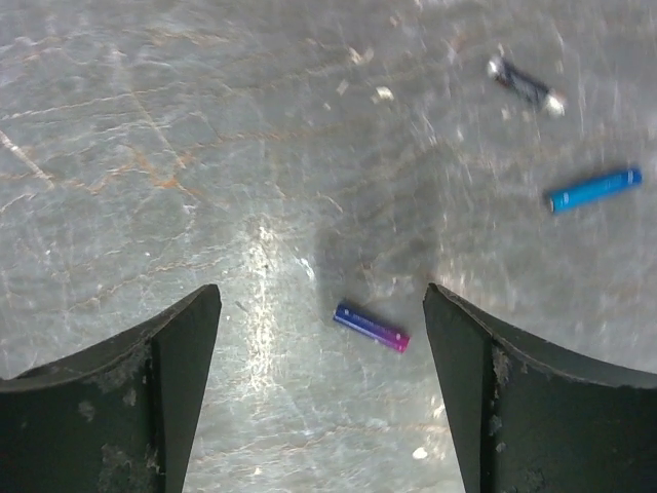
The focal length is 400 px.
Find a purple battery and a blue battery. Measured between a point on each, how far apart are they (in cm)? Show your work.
Purple battery: pixel (345, 315), depth ≈ 22.3 cm
Blue battery: pixel (596, 189), depth ≈ 19.6 cm
Gap in the image plane ≈ 14.0 cm
Depth gap = 22.3 - 19.6 = 2.7 cm
Total distance = sqrt(gap in the image plane^2 + depth gap^2) = sqrt(14.0^2 + 2.7^2) = 14.3 cm
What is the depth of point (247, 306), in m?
0.237
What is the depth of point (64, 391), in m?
0.063
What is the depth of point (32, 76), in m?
0.246
